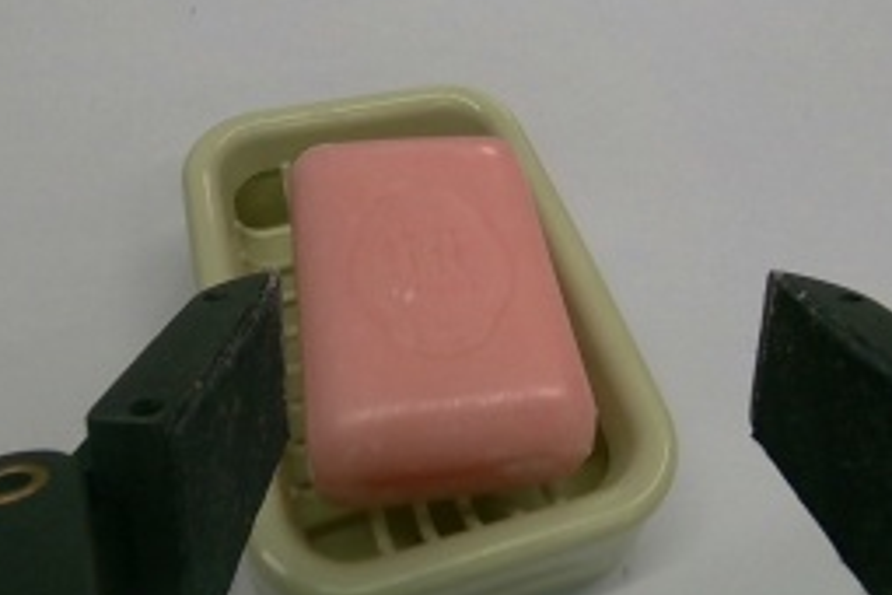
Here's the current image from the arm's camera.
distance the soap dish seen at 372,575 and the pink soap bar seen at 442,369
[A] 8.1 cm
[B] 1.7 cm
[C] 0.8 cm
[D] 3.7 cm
D
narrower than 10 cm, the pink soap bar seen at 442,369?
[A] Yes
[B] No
A
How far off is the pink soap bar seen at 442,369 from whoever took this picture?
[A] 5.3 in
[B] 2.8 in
A
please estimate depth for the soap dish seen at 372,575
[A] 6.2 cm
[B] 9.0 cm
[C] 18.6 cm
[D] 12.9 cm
D
